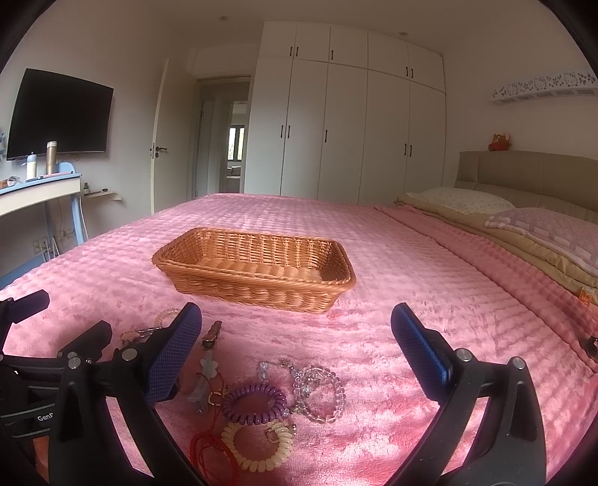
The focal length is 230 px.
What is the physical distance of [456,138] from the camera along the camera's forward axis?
1778mm

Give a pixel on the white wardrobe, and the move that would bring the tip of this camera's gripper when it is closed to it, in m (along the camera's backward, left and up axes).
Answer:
(348, 123), offset (-1.852, -0.487, 1.192)

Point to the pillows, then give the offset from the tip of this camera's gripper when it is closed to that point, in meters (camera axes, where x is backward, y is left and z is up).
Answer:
(463, 200), offset (-0.821, -0.852, 0.256)

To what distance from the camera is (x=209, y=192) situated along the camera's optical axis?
3845 mm

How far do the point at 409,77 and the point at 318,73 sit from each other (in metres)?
1.002

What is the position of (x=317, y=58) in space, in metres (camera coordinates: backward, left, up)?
(-1.765, -0.192, 1.863)

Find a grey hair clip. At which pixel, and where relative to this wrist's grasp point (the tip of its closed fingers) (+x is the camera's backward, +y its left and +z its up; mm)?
(203, 381), offset (-45, 89, -93)

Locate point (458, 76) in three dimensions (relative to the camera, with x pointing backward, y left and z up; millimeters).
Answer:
(-1493, -1702, 1768)

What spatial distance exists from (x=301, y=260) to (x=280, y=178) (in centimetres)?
183.4

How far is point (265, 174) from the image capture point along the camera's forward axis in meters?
2.136

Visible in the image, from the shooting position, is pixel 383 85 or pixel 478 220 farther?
pixel 383 85

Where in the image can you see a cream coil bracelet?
[258,445]

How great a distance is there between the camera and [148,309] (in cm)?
25.7

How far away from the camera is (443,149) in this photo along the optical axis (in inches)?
79.11

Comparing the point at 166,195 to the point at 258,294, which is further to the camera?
the point at 166,195

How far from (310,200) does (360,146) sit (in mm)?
1046

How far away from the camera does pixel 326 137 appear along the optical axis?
202.9 cm

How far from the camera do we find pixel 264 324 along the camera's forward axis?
27.5 cm

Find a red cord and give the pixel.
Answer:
(209, 448)

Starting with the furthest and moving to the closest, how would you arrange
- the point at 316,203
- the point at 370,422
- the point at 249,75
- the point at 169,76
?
the point at 249,75, the point at 169,76, the point at 316,203, the point at 370,422

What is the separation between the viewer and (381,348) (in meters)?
0.244

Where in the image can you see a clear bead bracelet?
(317, 392)

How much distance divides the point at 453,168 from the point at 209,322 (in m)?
2.526
